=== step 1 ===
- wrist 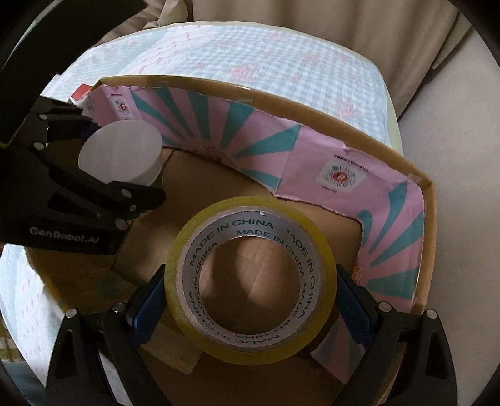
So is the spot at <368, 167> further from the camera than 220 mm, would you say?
no
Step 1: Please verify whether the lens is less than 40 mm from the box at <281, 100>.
no
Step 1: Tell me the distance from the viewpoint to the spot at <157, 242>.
167 mm
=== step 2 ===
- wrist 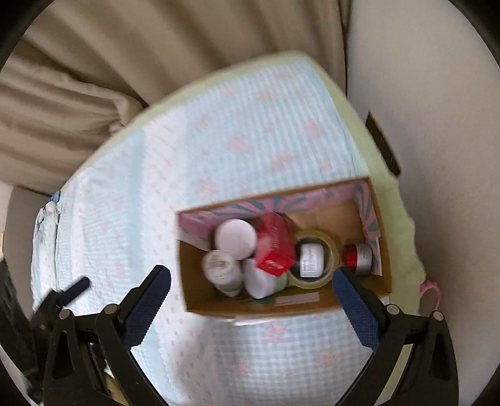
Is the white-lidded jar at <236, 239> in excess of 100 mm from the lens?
yes
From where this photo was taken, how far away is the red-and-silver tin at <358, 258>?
250 mm
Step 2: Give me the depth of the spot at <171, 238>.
434 mm
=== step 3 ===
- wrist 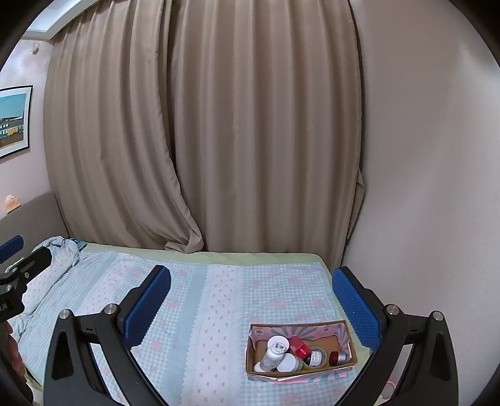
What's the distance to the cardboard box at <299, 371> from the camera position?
372 mm
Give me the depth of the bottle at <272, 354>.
423 mm
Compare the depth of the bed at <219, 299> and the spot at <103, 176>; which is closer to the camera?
the bed at <219, 299>
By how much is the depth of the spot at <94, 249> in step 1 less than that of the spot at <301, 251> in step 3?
1086 mm
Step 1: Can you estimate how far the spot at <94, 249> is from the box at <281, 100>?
117 mm
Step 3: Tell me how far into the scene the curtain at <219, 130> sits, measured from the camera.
840 mm
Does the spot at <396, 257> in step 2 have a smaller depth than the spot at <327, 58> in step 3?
yes
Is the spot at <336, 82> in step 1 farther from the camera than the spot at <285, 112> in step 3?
no
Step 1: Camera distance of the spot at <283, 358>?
74 mm
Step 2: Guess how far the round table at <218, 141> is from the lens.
446 mm
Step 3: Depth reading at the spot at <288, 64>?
692 mm
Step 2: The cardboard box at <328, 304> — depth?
212 mm
